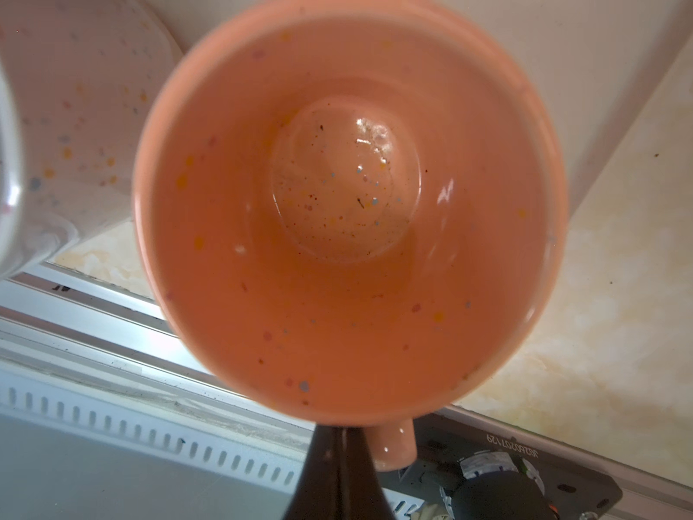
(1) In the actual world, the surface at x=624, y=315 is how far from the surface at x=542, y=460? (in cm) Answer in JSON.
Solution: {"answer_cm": 11.4}
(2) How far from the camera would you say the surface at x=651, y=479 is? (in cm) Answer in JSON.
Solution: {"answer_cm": 24.2}
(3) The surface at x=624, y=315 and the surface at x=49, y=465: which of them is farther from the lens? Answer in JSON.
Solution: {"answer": "surface at x=49, y=465"}
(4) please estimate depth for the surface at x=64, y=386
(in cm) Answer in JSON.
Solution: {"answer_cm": 20.1}
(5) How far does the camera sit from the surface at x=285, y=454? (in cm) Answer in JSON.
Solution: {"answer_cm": 22.9}
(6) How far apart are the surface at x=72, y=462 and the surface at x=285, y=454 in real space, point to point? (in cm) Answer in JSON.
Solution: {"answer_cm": 17.1}
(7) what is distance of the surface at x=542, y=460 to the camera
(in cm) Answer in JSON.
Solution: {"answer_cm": 22.1}
